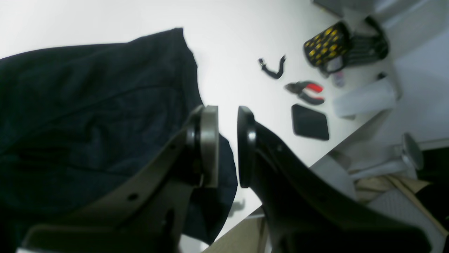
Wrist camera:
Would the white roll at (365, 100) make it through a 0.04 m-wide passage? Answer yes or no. no
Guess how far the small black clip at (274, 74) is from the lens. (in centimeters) 46.0 cm or so.
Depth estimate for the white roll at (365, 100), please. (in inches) Estimated at 21.7 in.
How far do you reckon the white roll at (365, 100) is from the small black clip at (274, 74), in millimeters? That's roughly 305 mm.
